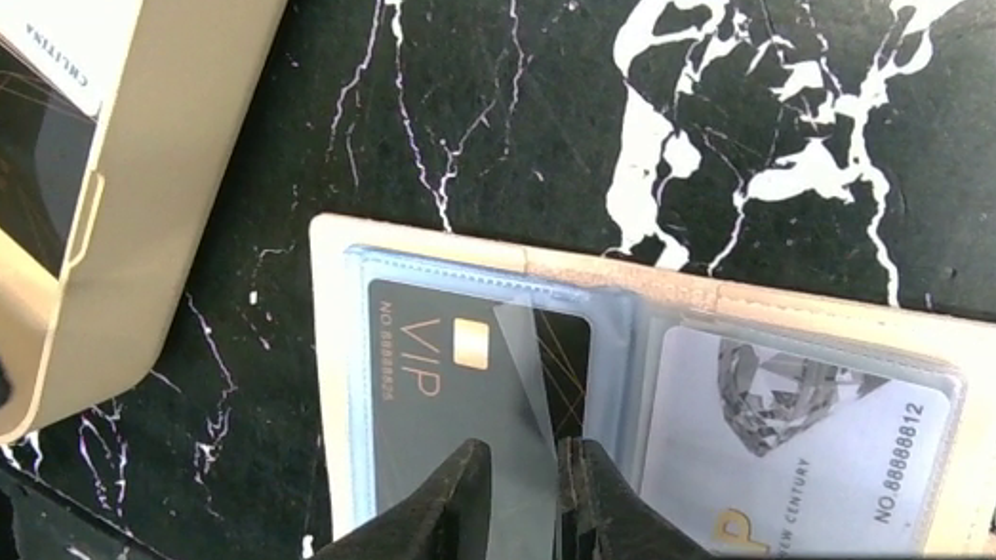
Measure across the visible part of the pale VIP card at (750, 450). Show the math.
Actual size ≈ 5.4 cm
Endpoints: (650, 428), (928, 490)
Apparent size = √((928 - 650)² + (490 - 428)²) = 285 px
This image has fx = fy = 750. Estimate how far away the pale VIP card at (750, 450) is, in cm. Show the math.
Distance from the camera = focal length · actual size / apparent size = 750 · 5.4 / 285 = 14.2 cm
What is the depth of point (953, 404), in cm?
13.2
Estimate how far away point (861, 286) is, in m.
0.141
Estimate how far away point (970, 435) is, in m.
0.137
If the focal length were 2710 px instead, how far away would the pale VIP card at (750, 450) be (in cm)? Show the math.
Distance from the camera = focal length · actual size / apparent size = 2710 · 5.4 / 285 = 51.3 cm
